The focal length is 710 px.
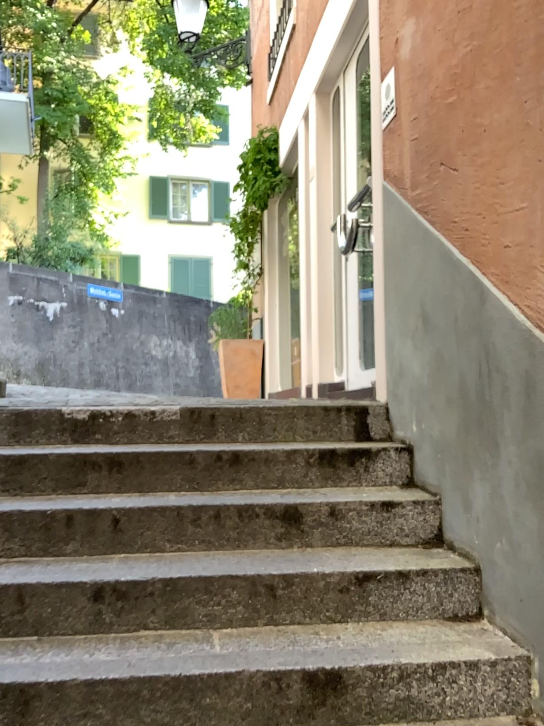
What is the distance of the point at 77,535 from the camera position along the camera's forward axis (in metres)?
2.34

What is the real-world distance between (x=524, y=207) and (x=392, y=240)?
1.17 metres

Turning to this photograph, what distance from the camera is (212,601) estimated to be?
2108 millimetres

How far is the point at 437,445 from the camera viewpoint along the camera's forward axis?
2.53 meters

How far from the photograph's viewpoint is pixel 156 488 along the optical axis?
8.41 ft

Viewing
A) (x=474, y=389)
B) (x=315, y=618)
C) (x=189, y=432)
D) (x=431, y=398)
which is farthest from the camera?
(x=189, y=432)

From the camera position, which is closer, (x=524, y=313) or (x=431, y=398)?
(x=524, y=313)

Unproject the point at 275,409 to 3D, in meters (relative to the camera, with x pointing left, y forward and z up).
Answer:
(-0.02, 3.08, -0.20)

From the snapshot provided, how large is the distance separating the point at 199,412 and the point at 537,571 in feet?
5.24

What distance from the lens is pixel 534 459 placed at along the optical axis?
185cm

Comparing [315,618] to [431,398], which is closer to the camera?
[315,618]

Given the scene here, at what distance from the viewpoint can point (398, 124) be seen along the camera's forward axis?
118 inches

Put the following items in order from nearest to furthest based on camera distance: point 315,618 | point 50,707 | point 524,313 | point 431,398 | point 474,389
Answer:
point 50,707, point 524,313, point 315,618, point 474,389, point 431,398

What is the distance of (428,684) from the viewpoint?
1.84 meters

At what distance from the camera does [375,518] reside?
248 centimetres

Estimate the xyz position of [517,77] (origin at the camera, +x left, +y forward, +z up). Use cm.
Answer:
(-67, 198, 78)

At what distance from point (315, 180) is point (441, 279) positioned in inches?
95.7

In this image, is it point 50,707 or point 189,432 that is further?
point 189,432

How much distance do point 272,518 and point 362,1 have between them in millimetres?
2531

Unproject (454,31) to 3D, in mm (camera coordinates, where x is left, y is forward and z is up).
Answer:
(-608, 2399, 1102)

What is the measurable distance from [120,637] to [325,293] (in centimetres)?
302

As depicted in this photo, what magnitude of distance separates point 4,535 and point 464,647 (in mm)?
1477

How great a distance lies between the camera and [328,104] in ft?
14.3
